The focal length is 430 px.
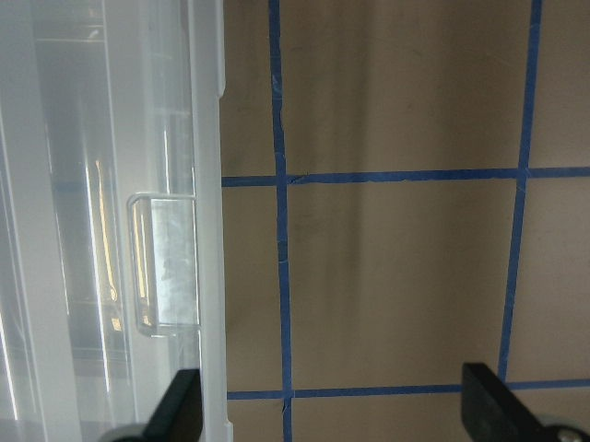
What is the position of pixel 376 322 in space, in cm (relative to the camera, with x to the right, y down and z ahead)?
(8.3, 10.3, 44.1)

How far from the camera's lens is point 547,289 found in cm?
43.8

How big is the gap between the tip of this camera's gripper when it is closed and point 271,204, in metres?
0.265

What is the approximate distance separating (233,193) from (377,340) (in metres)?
0.212

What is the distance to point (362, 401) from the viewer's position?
18.13 inches

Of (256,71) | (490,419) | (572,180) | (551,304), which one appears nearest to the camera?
(490,419)

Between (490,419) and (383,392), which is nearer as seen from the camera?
(490,419)

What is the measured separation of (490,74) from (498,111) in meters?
0.035

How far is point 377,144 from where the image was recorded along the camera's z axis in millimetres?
402

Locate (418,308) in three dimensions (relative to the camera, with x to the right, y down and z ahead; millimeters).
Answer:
(125, 88, 439)

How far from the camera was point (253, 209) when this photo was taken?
412mm

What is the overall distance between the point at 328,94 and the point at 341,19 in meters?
0.064

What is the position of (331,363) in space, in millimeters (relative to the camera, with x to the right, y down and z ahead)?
(37, 148, 450)

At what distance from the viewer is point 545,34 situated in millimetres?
384

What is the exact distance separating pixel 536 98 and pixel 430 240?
0.533 feet

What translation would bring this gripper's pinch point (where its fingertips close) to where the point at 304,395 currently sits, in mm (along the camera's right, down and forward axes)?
(-3, 128, 298)

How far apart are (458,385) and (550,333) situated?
0.110 metres

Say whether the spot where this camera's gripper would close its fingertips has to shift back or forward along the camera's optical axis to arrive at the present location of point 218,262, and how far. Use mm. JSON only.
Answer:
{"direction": "forward", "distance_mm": 90}

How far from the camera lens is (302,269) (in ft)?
1.401

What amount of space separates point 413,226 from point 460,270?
6.8cm

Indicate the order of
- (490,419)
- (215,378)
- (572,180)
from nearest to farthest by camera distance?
(490,419) < (215,378) < (572,180)

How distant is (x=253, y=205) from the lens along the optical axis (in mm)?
412

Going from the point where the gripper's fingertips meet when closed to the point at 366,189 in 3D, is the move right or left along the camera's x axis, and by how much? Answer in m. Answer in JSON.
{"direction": "right", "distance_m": 0.055}

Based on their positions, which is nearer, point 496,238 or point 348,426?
point 496,238

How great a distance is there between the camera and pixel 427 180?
1.347 ft

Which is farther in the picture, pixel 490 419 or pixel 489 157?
pixel 489 157

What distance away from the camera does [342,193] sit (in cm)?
41.1
